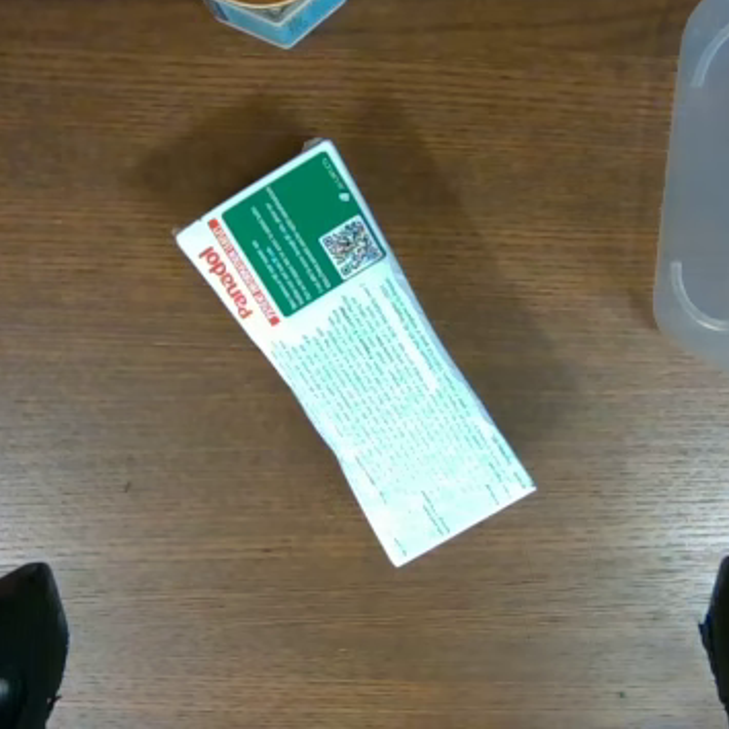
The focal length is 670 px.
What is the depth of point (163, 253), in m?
0.212
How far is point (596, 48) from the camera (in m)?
0.206
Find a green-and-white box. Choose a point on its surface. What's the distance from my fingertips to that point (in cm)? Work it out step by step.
Where the fingertips would meet: at (385, 598), depth ≈ 9.5 cm
Green-and-white box: at (352, 348), depth ≈ 19.1 cm
Ahead = object depth - fingertip depth = 19.1 - 9.5 = 9.6 cm
Right of the fingertips ≈ -1.1 cm
Down from the fingertips ≈ -3.8 cm
Straight-line distance = sqrt(ahead^2 + right^2 + down^2) = sqrt(9.6^2 + (-1.1)^2 + (-3.8)^2) = 10.4 cm
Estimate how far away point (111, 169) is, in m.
0.205
